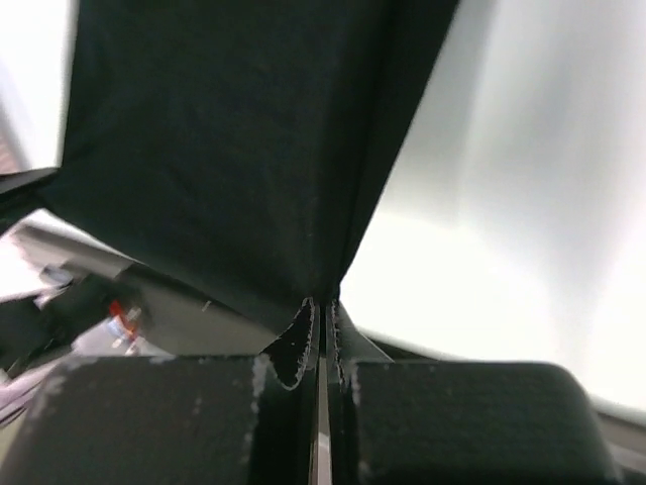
Q1. What distance is the surface at (453, 195) from the camera at?
a. 21.2 cm
b. 13.9 cm
c. 32.5 cm
d. 49.8 cm
A1. a. 21.2 cm

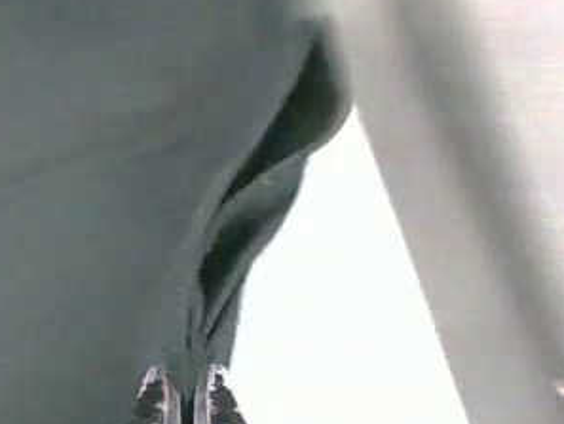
Q2. What distance is the surface at (253, 56) from the camera at?
a. 9.5 cm
b. 13.7 cm
c. 19.8 cm
d. 6.6 cm
A2. c. 19.8 cm

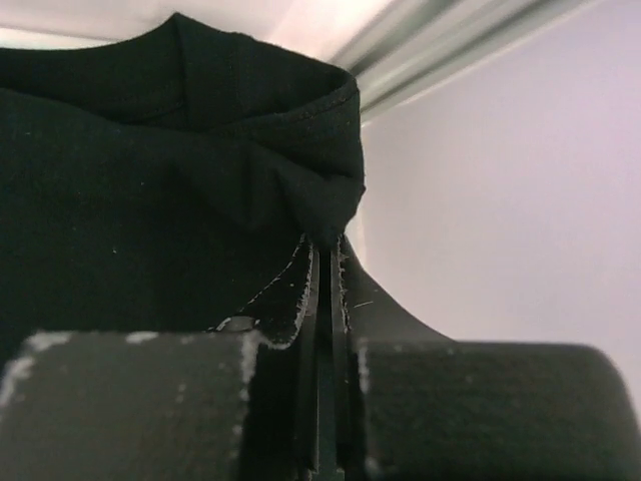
Q3. What distance is the surface at (76, 72) from the camera at?
a. 39.6 cm
b. 26.2 cm
c. 17.3 cm
A3. b. 26.2 cm

